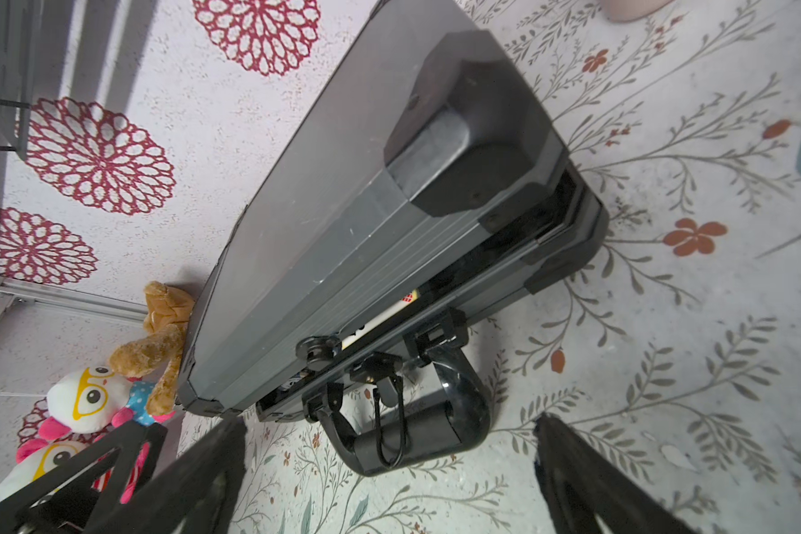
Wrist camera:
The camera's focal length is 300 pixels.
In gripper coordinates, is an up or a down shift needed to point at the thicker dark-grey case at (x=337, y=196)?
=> up
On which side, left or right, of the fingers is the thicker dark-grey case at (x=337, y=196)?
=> left
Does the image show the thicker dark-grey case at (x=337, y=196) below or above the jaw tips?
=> above
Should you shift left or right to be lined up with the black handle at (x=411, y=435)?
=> right
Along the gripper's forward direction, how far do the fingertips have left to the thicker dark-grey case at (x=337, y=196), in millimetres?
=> approximately 70 mm
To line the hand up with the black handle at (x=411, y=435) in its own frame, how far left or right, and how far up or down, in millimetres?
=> right by 11 mm / down by 84 mm
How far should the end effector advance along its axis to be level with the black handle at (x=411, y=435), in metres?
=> approximately 0.061 m
